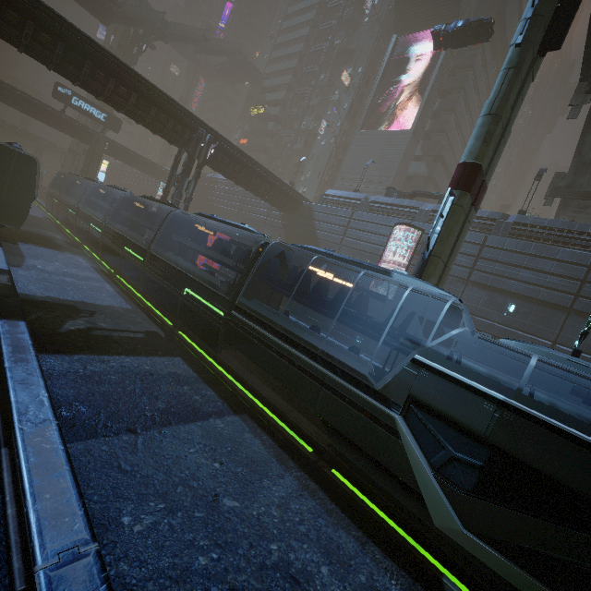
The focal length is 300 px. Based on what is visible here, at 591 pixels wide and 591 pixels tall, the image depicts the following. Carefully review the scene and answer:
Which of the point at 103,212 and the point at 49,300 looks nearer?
the point at 49,300

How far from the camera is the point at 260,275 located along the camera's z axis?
1089cm

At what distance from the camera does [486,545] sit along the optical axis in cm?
559

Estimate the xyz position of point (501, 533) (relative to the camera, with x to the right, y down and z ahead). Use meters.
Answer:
(3.79, 4.37, 5.43)

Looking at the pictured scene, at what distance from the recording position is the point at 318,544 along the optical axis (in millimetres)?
6324

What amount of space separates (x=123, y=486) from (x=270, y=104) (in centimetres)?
6621

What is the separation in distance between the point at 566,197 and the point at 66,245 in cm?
4054

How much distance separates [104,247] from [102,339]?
12608mm

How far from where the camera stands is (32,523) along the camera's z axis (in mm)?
4027

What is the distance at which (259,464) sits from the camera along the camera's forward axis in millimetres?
8031

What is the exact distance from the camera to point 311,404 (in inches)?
331

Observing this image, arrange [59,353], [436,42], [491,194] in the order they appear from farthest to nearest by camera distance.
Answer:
1. [491,194]
2. [436,42]
3. [59,353]

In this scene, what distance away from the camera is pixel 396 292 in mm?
24844

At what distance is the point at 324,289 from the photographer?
11070 mm

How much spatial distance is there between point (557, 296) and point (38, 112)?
57.8 metres

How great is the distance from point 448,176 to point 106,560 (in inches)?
2098

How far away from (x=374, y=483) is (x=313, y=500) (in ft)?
5.28

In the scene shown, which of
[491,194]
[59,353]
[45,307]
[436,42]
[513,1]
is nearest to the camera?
[59,353]

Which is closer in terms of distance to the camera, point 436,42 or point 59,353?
point 59,353

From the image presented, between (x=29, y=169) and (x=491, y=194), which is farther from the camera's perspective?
(x=491, y=194)

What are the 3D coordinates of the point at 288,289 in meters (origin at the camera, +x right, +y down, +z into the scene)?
(-0.23, -0.20, 9.94)

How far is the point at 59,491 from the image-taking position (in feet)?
15.0

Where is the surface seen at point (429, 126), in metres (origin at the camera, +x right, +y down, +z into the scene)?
(18.70, -23.58, 41.12)
